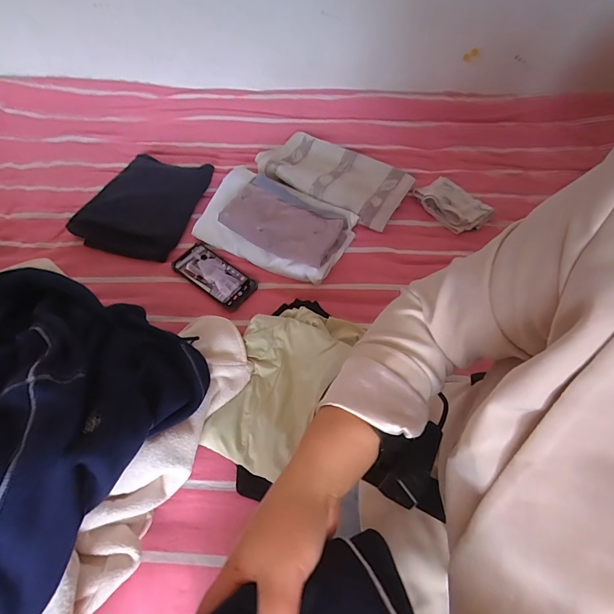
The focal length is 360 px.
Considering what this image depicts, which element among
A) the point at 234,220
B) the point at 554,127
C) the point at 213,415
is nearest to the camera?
the point at 213,415

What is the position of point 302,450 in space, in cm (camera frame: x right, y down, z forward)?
(-0.3, 10.4, 26.1)

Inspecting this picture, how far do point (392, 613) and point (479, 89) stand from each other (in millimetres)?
1122

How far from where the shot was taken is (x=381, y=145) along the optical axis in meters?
0.92

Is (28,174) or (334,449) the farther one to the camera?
(28,174)

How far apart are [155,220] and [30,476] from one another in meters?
0.58

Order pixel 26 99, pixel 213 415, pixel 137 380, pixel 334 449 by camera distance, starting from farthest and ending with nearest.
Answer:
pixel 26 99, pixel 213 415, pixel 137 380, pixel 334 449

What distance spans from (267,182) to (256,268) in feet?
0.65

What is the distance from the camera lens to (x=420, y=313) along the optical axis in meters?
0.32

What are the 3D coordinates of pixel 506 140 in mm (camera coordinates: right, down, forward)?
(499, -415, 913)

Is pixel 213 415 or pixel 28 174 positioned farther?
pixel 28 174

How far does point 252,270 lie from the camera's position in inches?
28.51

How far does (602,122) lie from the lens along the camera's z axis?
0.90m

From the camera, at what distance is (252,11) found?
940 millimetres

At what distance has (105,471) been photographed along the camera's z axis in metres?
0.36

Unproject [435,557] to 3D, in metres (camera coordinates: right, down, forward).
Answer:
(0.118, 0.231, 0.330)

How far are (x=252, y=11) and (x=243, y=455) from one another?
1055mm

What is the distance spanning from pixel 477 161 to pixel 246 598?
0.97m

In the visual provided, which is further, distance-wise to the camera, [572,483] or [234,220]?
[234,220]

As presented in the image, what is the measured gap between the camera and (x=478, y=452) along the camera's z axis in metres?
0.23

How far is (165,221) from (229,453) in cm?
52.6

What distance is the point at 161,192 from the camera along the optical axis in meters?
0.82

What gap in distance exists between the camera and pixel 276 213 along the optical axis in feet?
2.42
